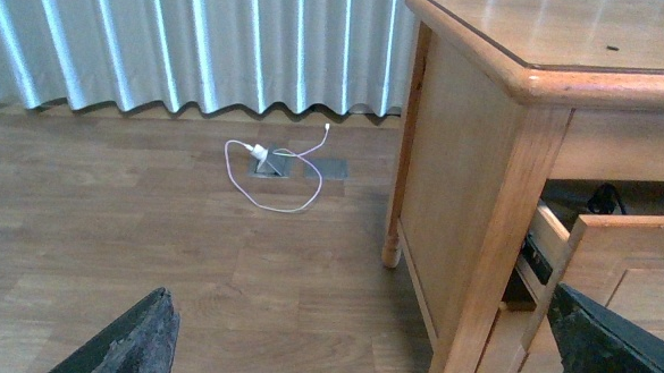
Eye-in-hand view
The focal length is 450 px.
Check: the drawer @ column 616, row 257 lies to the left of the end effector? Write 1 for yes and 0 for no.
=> 0
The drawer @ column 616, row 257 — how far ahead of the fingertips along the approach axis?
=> 21.6 cm.
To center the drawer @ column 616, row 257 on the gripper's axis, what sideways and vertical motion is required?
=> Right by 23.4 cm, down by 13.9 cm.
